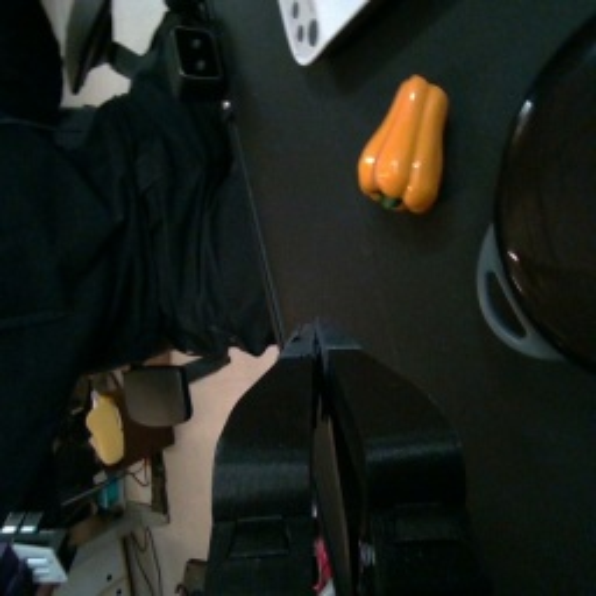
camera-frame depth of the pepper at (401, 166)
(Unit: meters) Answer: 0.213 m.
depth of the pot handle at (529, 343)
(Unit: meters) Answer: 0.173 m.
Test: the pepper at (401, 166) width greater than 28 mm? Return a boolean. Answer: True
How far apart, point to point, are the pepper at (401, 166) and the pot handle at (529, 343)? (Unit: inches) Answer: 3.9 in.
